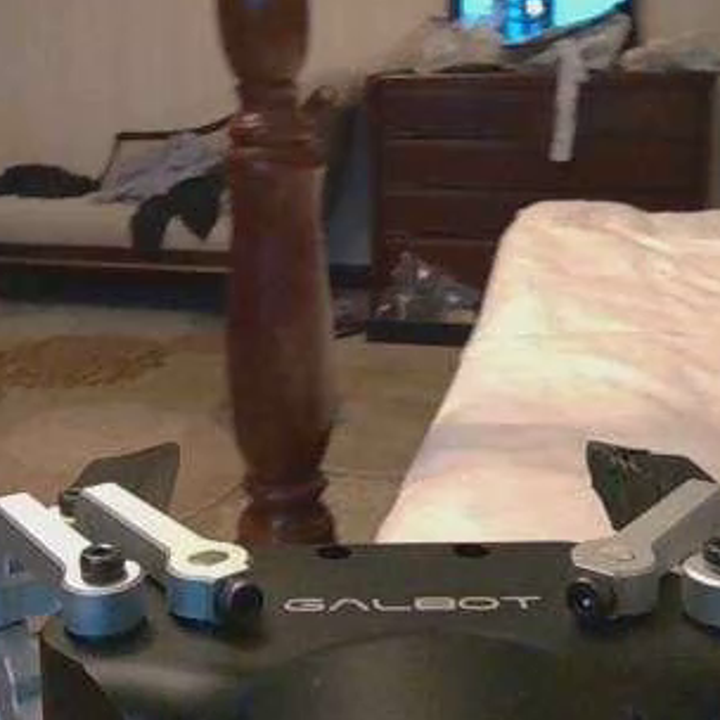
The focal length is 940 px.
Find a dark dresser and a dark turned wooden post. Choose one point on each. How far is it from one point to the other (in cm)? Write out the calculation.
Dark dresser: at (458, 140), depth ~ 330.4 cm
Dark turned wooden post: at (278, 290), depth ~ 80.1 cm
Gap across the image ~ 65.3 cm
Depth gap = 330.4 - 80.1 = 250.3 cm
Straight-line distance = sqrt(gap across the image**2 + depth gap**2) = sqrt(65.3**2 + 250.3**2) = 258.7 cm
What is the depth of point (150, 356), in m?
3.040
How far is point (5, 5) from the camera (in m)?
4.148
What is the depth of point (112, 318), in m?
3.495
